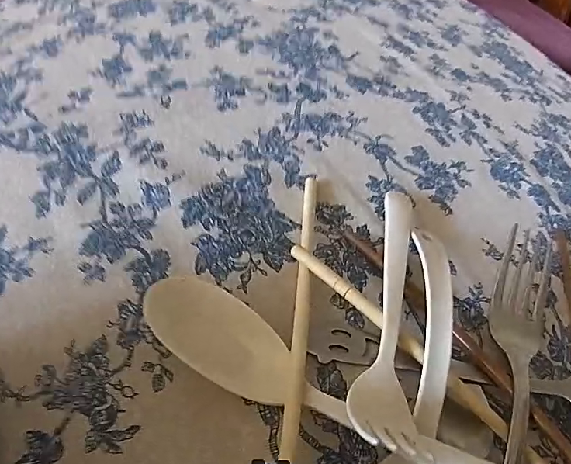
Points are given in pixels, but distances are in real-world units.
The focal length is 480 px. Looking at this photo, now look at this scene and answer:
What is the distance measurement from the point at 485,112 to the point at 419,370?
236mm

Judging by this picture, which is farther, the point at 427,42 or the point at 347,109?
the point at 427,42

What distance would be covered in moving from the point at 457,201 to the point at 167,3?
1.070 ft

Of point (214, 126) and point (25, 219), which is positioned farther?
point (214, 126)

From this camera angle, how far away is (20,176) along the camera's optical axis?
226 millimetres

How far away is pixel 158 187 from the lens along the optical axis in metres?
0.225

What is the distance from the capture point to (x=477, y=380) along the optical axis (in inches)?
6.78

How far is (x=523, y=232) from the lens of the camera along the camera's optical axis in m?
0.242

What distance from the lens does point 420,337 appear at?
0.184 meters

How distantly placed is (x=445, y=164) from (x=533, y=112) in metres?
0.153

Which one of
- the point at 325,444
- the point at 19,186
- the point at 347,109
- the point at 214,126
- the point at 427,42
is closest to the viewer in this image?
the point at 325,444

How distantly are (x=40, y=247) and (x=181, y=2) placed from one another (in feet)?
1.034

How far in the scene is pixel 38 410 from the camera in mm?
144

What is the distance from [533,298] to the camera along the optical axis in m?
0.210

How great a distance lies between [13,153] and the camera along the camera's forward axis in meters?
0.239

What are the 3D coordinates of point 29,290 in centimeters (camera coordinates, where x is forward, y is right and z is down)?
(17.8, -10.6, 1.9)

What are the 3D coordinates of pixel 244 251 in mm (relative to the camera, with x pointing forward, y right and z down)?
(202, -17, 8)
